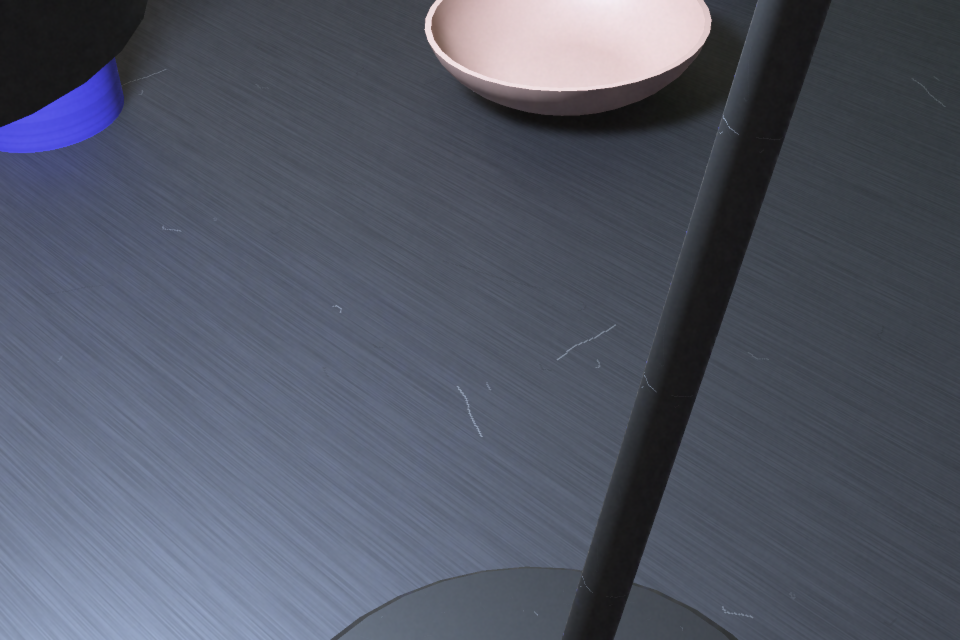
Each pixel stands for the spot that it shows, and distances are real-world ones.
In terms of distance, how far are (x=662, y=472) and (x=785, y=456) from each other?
0.656 feet

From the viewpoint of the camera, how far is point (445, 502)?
1.577 feet

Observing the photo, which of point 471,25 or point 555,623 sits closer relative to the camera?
point 555,623

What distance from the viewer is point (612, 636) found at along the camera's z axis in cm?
33.7

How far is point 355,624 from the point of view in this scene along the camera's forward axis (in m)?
0.421

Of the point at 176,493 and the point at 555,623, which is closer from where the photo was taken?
the point at 555,623

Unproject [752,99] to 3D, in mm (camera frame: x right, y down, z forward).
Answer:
(48, -39, 250)

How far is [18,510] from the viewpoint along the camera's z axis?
0.486m

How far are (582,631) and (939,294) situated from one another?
28.4cm

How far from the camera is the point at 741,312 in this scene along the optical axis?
1.814 feet

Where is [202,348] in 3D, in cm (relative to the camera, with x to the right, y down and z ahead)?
(-10.7, 1.1, 55.0)

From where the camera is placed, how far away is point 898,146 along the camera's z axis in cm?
64.0

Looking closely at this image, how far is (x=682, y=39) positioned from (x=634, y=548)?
423 mm

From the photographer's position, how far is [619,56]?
27.83 inches

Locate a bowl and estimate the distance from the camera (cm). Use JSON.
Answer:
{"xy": [567, 49], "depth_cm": 71.5}

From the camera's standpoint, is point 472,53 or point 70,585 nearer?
point 70,585

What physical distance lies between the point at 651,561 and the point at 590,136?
0.258 m

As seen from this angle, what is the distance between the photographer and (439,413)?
0.515m
